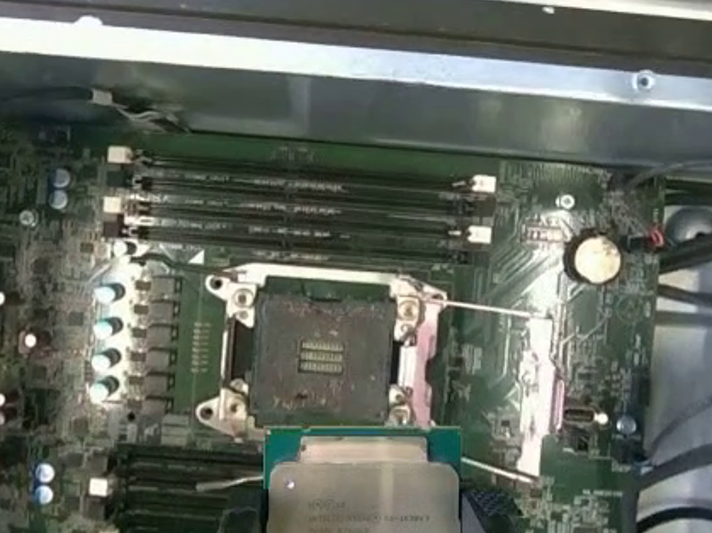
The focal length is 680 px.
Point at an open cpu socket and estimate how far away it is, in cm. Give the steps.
Position in the image: (322, 355)
Opposite edges: (223, 348), (428, 364)
Size in the image = √((428 − 223)² + (364 − 348)²) = 206 px
Physical size ≈ 8.6 cm
Distance = focal length × physical size / size in the image = 680 × 8.6 / 206 = 28.4 cm
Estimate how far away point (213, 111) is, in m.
0.260
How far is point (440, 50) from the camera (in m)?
0.139
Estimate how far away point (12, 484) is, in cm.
28.9
